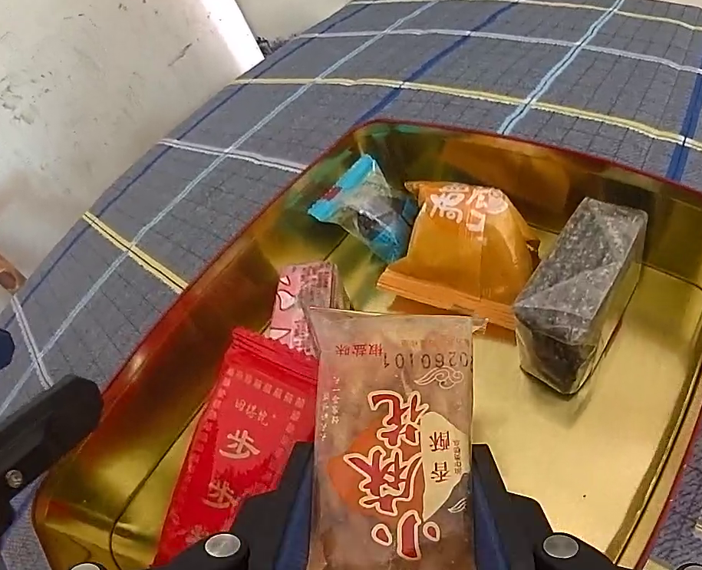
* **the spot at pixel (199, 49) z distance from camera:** 93.8 cm.
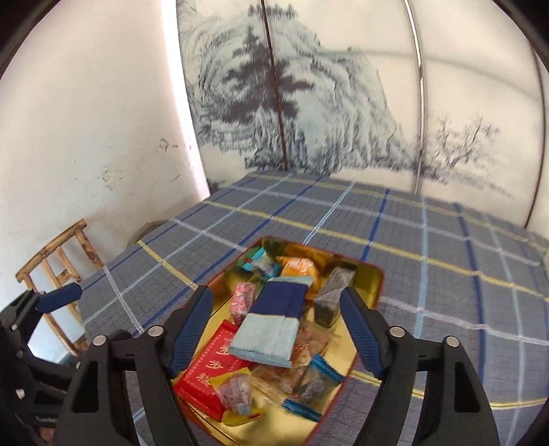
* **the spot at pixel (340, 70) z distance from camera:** 50.0 cm.
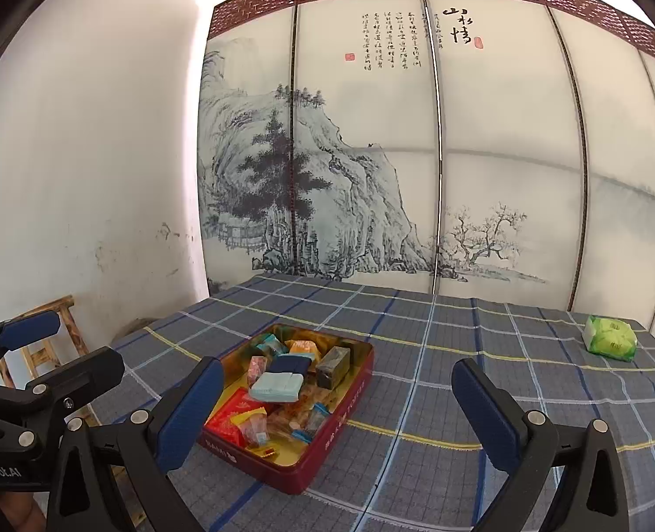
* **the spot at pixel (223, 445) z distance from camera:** 20.3 cm.
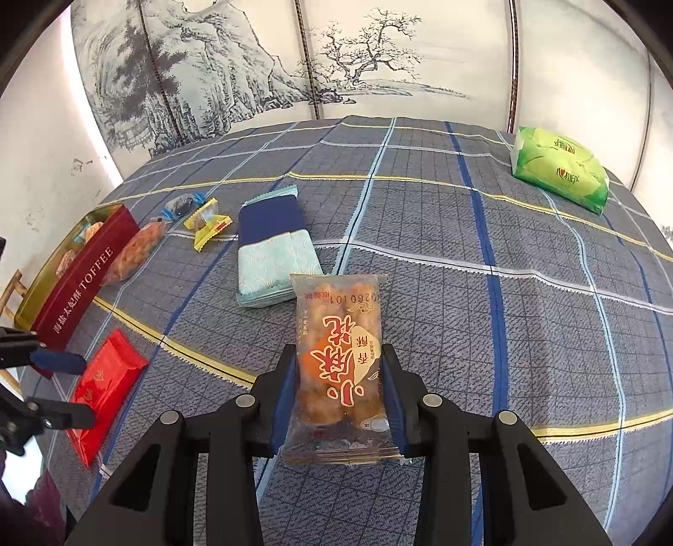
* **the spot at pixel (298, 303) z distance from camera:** 12.5 cm.
